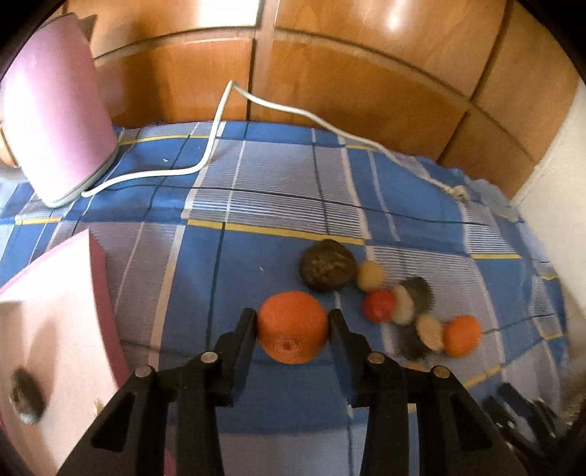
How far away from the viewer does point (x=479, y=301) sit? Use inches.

7.6 inches

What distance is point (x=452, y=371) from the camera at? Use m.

0.145 metres

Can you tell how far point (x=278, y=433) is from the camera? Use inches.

4.2 inches

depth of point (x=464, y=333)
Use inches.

5.3 inches

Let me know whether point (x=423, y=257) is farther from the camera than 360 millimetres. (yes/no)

No

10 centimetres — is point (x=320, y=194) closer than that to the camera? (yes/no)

No

